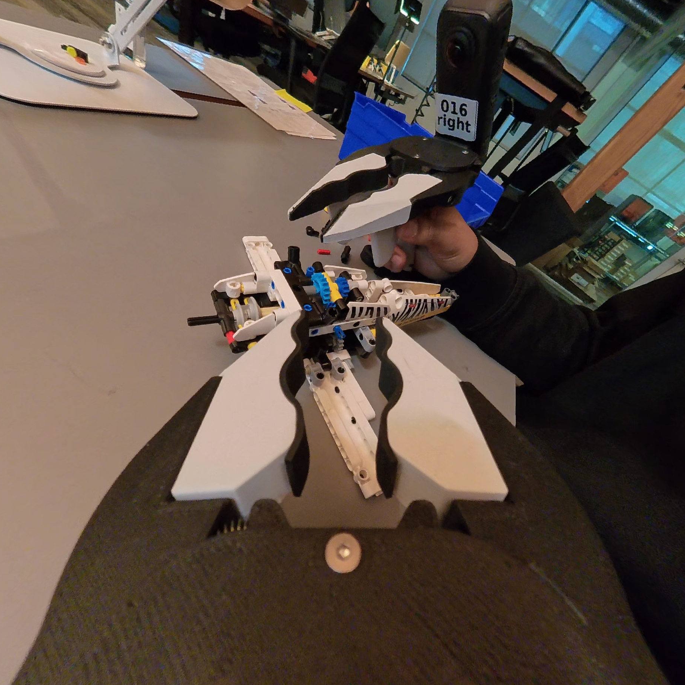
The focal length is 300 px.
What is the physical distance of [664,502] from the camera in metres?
0.187

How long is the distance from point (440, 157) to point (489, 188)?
1.633 feet

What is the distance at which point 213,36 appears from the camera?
2.102m

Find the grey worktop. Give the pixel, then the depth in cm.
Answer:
(87, 223), 21.4 cm

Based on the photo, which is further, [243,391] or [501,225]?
[501,225]

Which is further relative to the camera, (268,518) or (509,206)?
(509,206)

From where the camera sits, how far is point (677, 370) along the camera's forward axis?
0.229 meters

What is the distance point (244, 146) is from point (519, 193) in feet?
7.409

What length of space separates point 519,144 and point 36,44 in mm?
1730

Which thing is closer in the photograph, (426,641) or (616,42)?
(426,641)

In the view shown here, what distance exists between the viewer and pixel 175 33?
282.7cm

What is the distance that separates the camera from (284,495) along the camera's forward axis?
2.77 inches

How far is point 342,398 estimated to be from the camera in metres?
0.203

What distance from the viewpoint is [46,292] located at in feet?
0.556

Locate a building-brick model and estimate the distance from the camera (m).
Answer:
(300, 296), 0.175 m

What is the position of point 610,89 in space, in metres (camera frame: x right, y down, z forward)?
(3.861, -3.645, 4.347)

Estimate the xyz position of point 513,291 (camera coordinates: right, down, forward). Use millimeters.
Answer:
(192, -57, 337)

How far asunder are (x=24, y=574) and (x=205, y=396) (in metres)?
0.094

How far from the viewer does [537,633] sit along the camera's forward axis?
0.133ft
